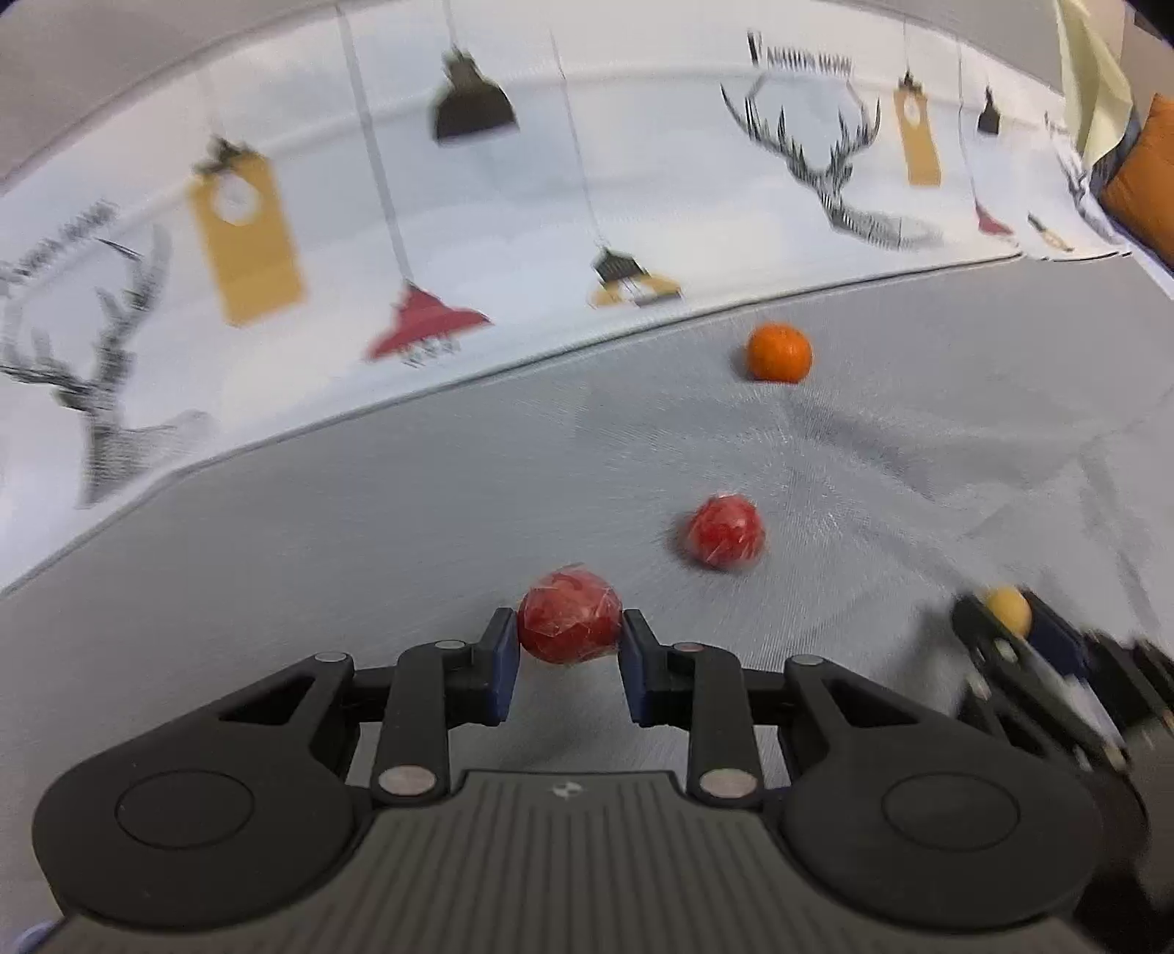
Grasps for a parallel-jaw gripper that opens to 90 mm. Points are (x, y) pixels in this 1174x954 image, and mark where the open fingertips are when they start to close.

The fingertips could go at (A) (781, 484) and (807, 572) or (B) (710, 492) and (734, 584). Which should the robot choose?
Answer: B

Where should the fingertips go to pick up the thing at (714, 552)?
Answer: [[666, 519], [784, 553]]

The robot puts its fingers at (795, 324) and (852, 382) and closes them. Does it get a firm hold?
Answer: No

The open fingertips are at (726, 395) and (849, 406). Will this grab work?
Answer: No

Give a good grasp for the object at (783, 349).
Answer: [[724, 358], [830, 366]]

